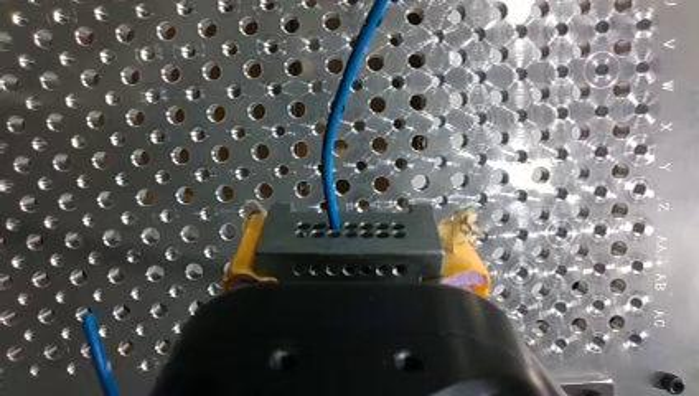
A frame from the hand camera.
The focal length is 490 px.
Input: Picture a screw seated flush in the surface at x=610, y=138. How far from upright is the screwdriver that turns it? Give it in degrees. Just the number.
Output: 0
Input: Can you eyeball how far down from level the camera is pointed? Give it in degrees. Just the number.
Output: 83
